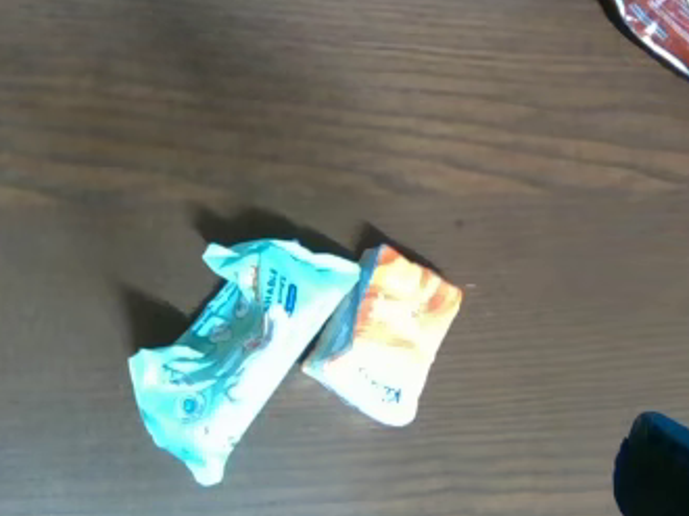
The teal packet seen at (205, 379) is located 0.208 meters from the end effector's fingertips.
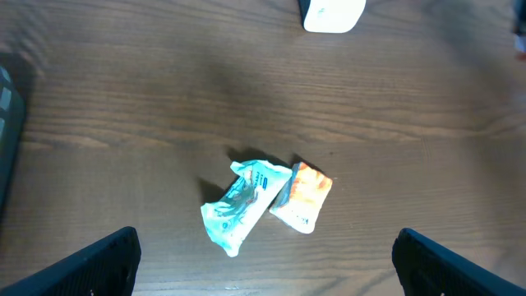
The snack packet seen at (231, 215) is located 0.208 meters from the end effector's fingertips.
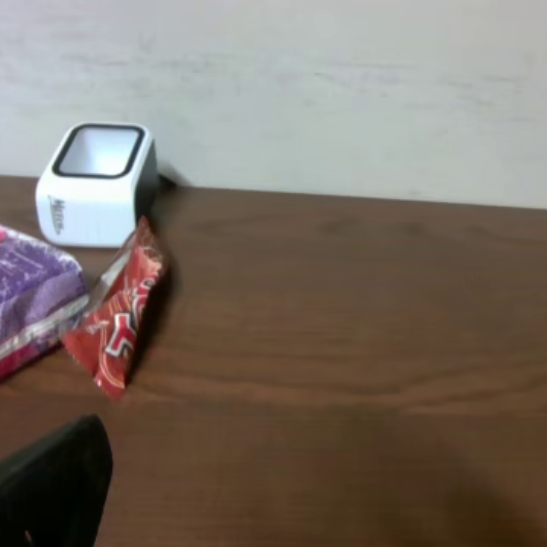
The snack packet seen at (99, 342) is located 0.274 meters from the end effector's fingertips.
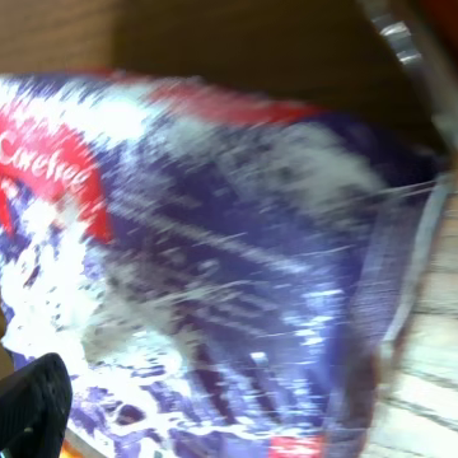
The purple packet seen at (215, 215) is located 0.039 meters from the end effector's fingertips.
